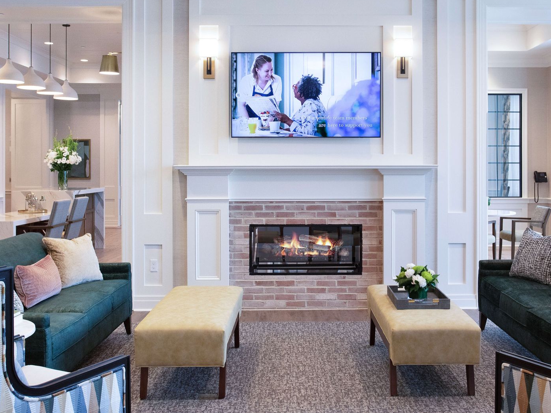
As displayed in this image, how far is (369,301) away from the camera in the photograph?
340 centimetres

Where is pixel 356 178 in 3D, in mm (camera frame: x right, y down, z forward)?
(698, -244, 4263)

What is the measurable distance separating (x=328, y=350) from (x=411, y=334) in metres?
0.92

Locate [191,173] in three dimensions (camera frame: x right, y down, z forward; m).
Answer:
(-0.69, -0.28, 4.23)

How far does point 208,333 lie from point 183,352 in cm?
16

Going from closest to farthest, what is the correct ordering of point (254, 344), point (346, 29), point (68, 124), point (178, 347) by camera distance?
point (178, 347) < point (254, 344) < point (346, 29) < point (68, 124)

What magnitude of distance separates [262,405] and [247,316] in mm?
1601

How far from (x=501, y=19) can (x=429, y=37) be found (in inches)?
30.8

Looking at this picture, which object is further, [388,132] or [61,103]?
[61,103]

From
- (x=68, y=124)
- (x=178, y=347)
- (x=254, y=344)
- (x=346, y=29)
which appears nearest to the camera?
(x=178, y=347)

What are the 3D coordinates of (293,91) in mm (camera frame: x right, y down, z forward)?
(155, -970, 4183)

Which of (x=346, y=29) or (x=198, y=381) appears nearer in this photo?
(x=198, y=381)

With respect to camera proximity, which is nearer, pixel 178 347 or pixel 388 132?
pixel 178 347

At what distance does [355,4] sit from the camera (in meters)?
4.12

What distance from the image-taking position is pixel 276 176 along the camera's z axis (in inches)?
169

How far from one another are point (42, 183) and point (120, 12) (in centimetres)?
620

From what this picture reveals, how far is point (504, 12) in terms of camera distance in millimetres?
4188

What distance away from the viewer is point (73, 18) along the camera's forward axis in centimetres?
459

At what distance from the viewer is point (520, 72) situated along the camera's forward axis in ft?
22.3

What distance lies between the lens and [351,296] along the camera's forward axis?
14.4 ft

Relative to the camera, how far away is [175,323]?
2.63 meters

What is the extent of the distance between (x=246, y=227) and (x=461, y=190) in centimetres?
188

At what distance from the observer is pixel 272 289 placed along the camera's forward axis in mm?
4409
